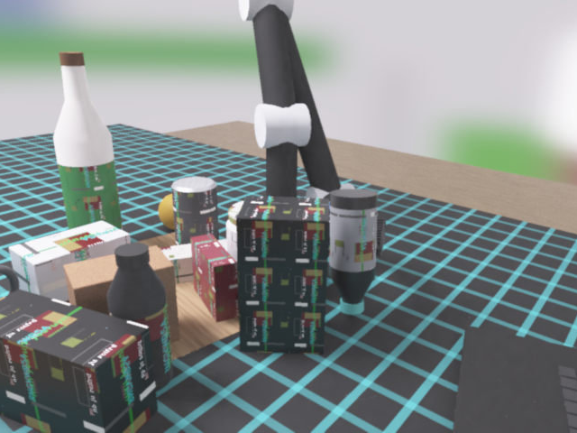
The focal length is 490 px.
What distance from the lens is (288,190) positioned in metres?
0.831

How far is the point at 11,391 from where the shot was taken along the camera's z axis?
0.448 m

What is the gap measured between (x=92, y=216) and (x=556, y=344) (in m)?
0.646

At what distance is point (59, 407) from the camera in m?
0.425

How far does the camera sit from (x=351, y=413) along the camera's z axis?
467mm

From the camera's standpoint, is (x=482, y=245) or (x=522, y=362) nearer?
(x=522, y=362)

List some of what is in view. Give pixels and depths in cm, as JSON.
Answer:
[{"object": "bottle", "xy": [85, 152], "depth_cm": 70.3}, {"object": "box", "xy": [282, 273], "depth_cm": 51.6}, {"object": "can", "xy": [195, 208], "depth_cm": 72.1}]

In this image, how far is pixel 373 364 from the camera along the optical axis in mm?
534

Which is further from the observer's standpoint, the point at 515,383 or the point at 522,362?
the point at 522,362

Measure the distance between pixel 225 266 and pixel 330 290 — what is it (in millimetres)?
171

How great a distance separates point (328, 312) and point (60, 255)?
0.335 meters

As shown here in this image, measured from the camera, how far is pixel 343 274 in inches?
22.83

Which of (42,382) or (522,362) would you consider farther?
(522,362)

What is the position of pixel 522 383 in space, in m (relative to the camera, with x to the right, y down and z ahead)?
(0.241, 0.172, 0.486)

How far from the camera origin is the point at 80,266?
0.538 metres

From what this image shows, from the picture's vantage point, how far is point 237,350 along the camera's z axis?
1.836ft

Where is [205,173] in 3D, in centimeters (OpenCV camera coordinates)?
(-20.3, -10.5, 121.4)

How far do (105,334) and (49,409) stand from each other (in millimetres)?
82
